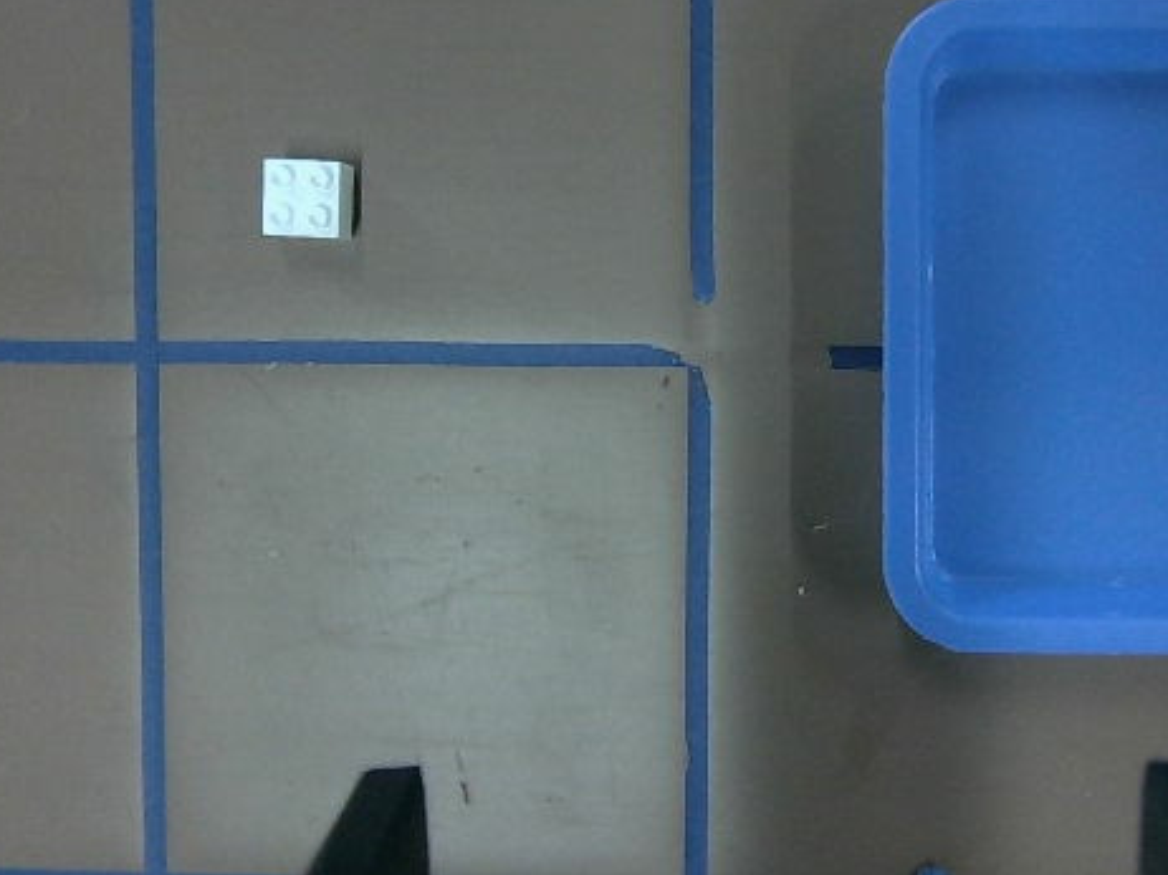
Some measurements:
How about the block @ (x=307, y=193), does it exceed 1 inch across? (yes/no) yes
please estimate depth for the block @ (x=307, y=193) 19.5 inches
